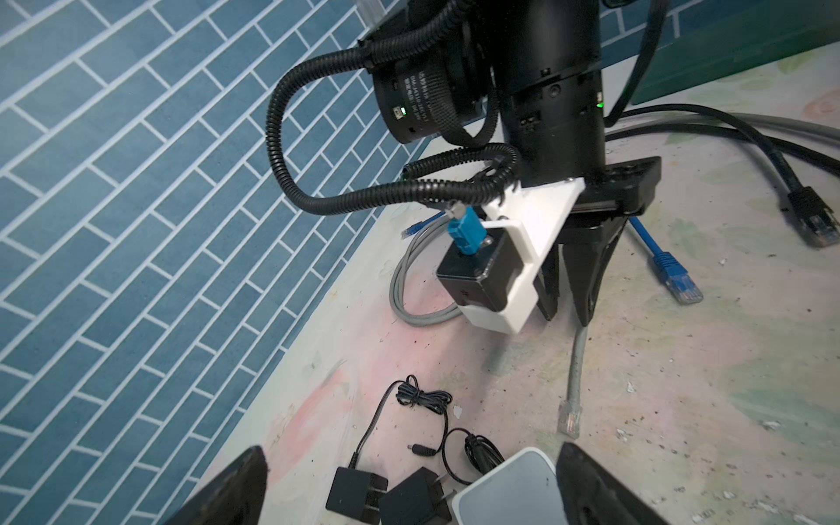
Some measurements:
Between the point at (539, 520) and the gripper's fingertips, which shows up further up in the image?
the gripper's fingertips
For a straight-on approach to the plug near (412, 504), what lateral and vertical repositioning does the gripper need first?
right: 0.5 cm / down: 15.6 cm
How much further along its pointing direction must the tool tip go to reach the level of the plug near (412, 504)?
7.3 cm
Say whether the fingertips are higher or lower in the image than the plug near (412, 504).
higher
